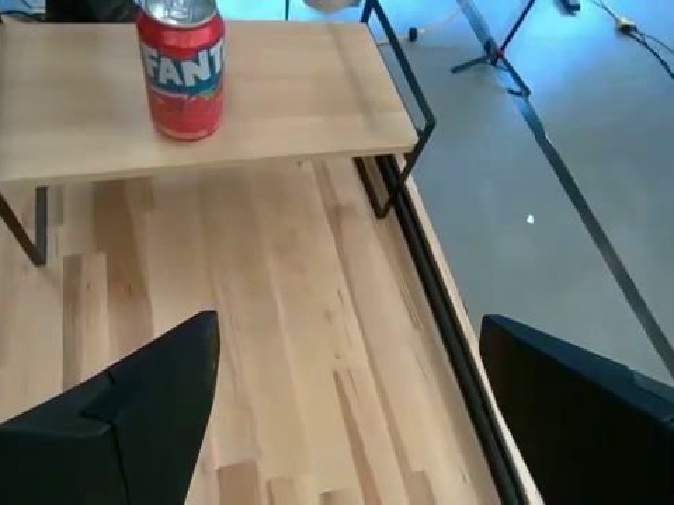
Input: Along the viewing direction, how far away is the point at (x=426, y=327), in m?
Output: 0.547 meters
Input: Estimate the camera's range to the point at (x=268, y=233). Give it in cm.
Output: 56.1 centimeters
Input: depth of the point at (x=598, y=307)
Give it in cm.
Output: 171.2 centimeters
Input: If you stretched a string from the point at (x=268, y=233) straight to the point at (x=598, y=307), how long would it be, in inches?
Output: 62.0 inches
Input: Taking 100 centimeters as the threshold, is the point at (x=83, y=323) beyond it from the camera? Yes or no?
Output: No
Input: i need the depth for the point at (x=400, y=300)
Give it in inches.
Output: 21.9 inches
